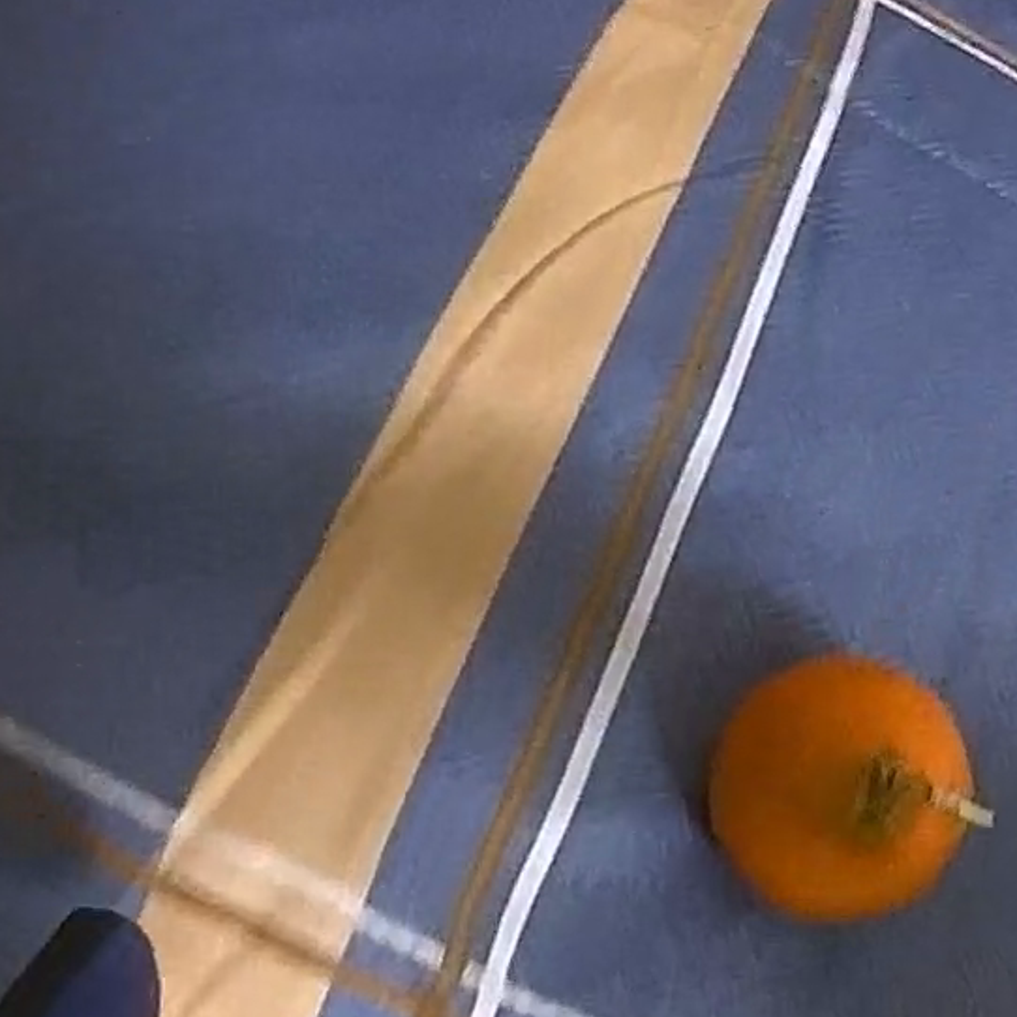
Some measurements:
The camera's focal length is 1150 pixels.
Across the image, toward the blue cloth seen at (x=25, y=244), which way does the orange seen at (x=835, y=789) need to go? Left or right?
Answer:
left
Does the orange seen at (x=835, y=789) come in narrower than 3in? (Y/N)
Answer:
Y
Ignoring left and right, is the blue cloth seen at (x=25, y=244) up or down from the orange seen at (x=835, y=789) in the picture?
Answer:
up
